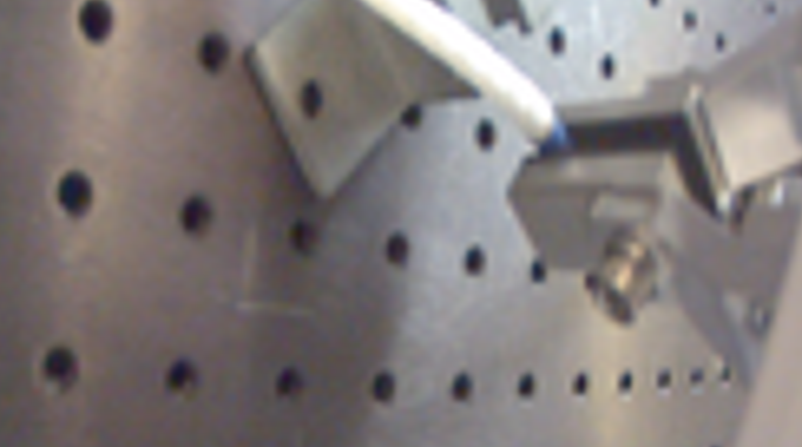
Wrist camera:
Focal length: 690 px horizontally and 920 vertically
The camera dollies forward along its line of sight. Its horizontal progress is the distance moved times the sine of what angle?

37°

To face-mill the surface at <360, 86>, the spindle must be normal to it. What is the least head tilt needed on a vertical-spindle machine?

1°

